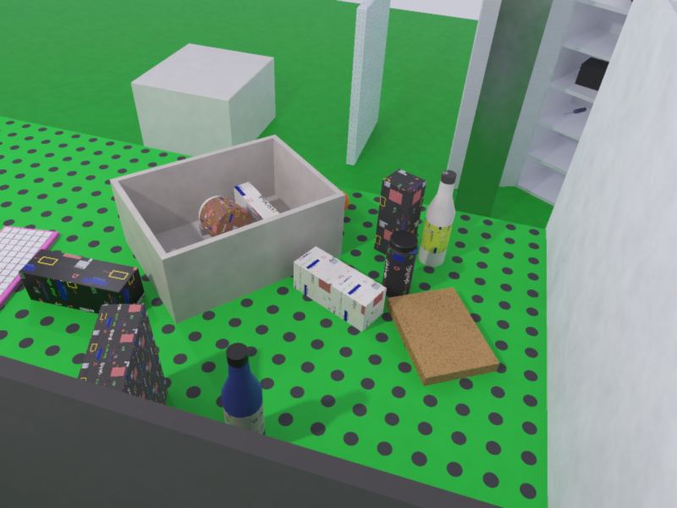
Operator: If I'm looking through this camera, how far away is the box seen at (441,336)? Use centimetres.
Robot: 104.3
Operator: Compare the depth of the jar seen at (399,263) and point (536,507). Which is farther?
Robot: jar seen at (399,263)
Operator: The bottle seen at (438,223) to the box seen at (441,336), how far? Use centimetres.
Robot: 25.3
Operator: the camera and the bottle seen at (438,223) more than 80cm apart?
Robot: yes
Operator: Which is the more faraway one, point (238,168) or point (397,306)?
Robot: point (238,168)
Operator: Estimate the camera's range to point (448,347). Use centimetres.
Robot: 102.3
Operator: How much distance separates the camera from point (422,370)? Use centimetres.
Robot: 97.9
